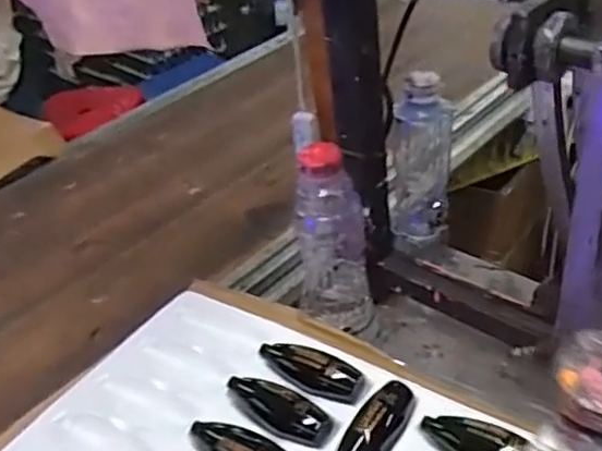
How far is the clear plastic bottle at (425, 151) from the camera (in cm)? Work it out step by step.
Opposite edges: (420, 70), (420, 249)
Physical span ≈ 17.2 cm
Span in pixels = 249 − 70 = 179 px
Focal length ≈ 690 px
Depth = focal length × physical span / span in pixels = 690 × 17.2 / 179 = 66.3 cm
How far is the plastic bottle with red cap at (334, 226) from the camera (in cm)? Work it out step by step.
Opposite edges: (327, 141), (338, 328)
Physical span ≈ 17.4 cm
Span in pixels = √((338 − 327)² + (328 − 141)²) = 187 px
Depth = focal length × physical span / span in pixels = 690 × 17.4 / 187 = 64.2 cm
